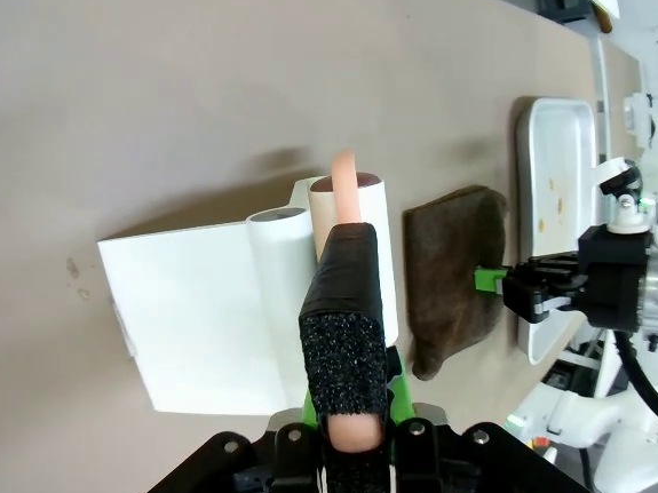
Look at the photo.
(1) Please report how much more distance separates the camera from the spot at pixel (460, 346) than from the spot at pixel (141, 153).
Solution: about 20.1 centimeters
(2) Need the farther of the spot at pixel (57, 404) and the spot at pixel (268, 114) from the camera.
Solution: the spot at pixel (268, 114)
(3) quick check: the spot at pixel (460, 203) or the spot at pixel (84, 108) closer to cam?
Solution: the spot at pixel (84, 108)
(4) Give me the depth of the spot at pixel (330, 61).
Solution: about 26.3 centimeters
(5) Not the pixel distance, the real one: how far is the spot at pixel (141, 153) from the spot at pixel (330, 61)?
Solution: about 14.2 centimeters
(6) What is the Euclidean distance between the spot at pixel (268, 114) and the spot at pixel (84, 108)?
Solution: about 10.8 centimeters
